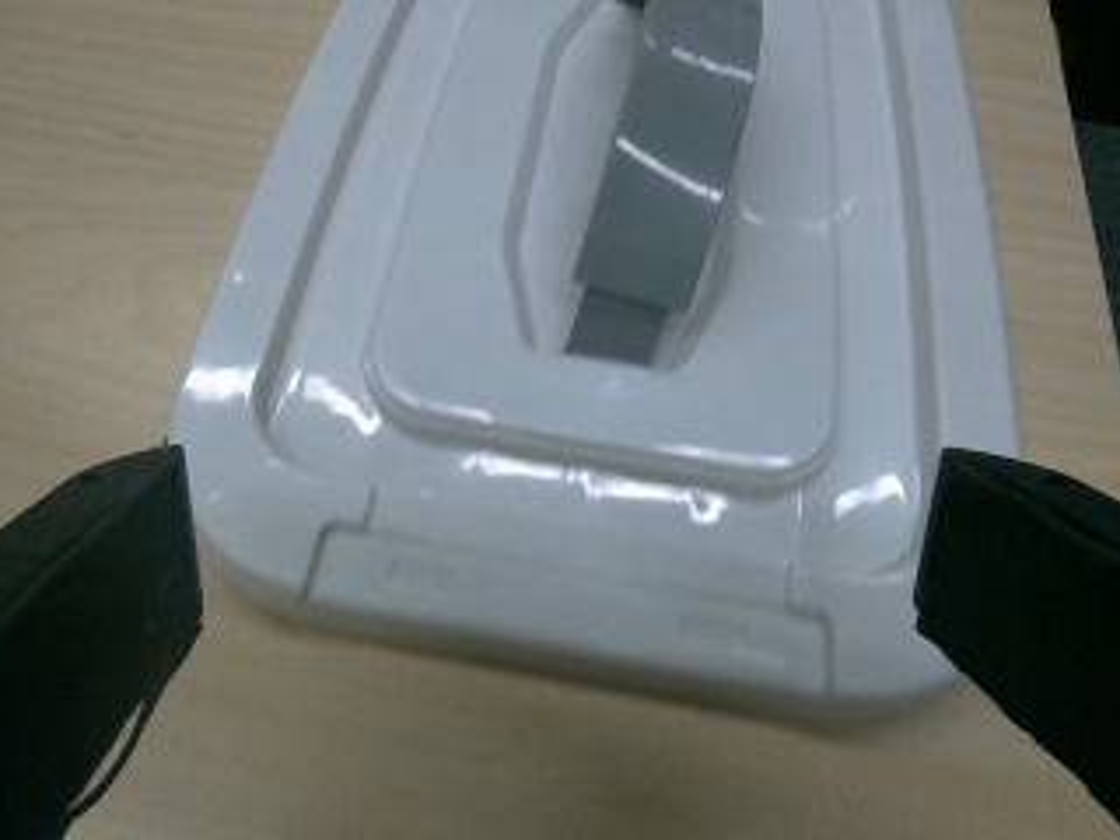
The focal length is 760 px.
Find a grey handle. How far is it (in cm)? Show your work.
Location: (670, 166)
Edges: (608, 160), (723, 191)
Apparent span = √((723 - 608)² + (191 - 160)²) = 119 px
Real span ≈ 2.3 cm
Distance = focal length × real span / apparent span = 760 × 2.3 / 119 = 14.7 cm
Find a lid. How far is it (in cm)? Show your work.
Location: (624, 383)
Edges: (190, 362), (1006, 362)
Apparent span = 1006 - 190 = 816 px
Real span ≈ 17.0 cm
Distance = focal length × real span / apparent span = 760 × 17.0 / 816 = 15.8 cm
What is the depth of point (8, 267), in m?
0.18
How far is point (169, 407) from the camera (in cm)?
15.0
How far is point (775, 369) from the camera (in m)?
0.16
